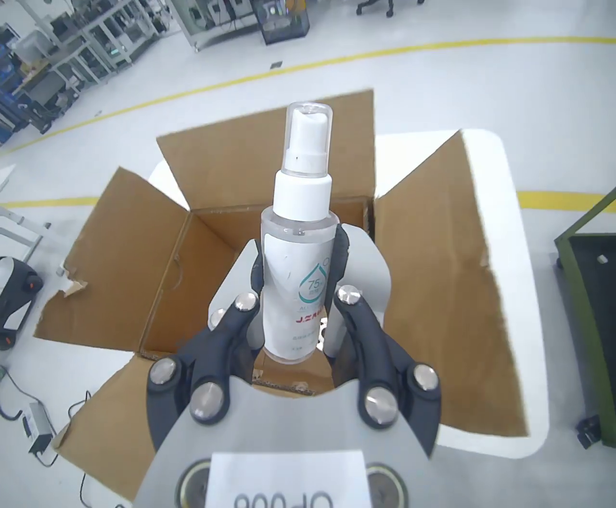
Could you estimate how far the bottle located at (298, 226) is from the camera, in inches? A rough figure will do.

It's 4 inches away.

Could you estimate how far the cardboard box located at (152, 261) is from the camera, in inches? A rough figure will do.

It's 13 inches away.

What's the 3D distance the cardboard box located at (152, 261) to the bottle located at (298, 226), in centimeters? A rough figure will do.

Around 32 centimeters, point to point.

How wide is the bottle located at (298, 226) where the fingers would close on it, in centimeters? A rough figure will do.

The bottle located at (298, 226): about 4 centimeters.

